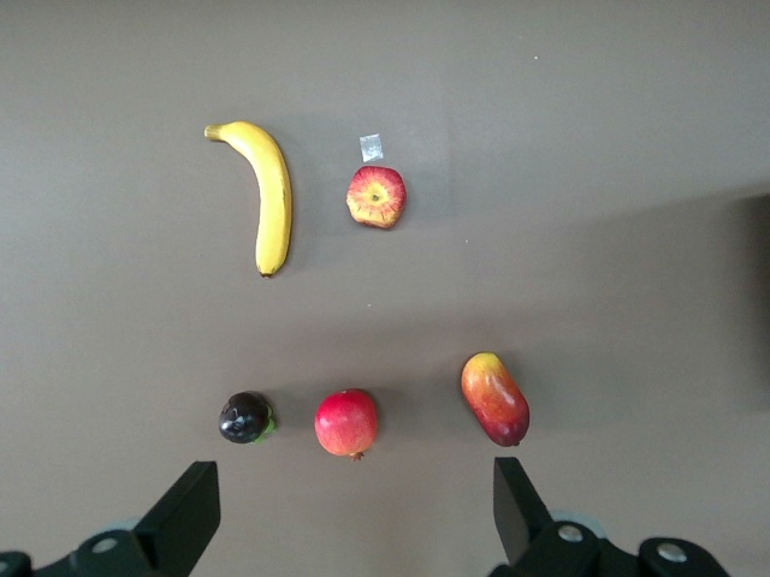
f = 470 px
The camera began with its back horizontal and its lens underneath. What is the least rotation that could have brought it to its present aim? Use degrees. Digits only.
9

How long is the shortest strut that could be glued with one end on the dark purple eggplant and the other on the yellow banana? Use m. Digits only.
0.152

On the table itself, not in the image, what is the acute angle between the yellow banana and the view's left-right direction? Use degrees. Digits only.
68

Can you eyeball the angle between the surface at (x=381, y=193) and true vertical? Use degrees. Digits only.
86

